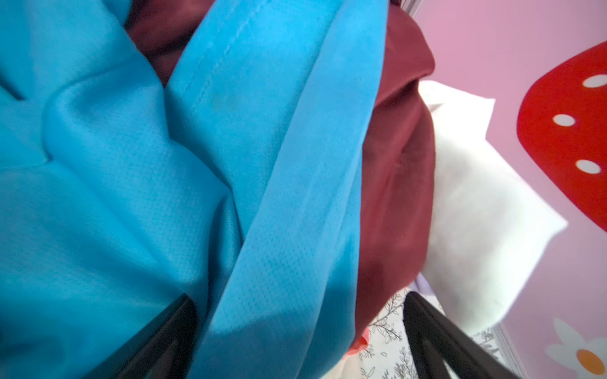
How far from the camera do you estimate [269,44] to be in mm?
85

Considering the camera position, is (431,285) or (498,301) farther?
(431,285)

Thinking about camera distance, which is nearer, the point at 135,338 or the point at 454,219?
the point at 135,338

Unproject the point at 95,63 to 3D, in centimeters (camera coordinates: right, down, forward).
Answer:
(-6.6, -3.7, 6.9)

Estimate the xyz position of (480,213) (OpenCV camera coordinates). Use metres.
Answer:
(0.088, 0.013, 0.103)

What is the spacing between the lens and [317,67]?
0.266 ft

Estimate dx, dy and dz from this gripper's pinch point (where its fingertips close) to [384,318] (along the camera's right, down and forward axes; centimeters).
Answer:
(8.1, 6.8, 10.6)

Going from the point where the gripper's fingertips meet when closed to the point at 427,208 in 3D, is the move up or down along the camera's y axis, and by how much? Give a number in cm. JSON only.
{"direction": "up", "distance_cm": 3.9}

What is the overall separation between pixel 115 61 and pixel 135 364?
90mm

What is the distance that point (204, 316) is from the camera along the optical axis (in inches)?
3.26

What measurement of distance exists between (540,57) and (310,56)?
0.289 metres

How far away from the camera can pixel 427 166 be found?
10.8cm

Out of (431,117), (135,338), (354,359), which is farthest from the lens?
(354,359)

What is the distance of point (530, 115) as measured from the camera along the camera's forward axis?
22.9 centimetres

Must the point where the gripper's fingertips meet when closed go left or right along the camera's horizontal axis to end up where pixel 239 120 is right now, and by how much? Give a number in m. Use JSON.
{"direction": "left", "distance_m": 0.023}

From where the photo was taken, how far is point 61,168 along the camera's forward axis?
0.076 meters

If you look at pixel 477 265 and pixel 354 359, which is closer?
pixel 477 265

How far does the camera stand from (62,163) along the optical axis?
7.5 centimetres

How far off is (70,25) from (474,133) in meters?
0.185

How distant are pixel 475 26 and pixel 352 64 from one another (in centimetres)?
32.7

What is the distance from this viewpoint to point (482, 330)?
9.6 cm

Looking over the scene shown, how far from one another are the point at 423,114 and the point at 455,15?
0.313 m

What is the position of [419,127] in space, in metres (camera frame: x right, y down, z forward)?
(0.063, -0.028, 0.112)

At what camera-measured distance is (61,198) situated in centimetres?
7.6

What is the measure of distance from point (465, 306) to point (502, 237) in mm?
35

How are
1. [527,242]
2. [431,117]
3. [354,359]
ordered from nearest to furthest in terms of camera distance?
[527,242], [431,117], [354,359]

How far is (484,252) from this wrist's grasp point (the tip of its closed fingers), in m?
0.089
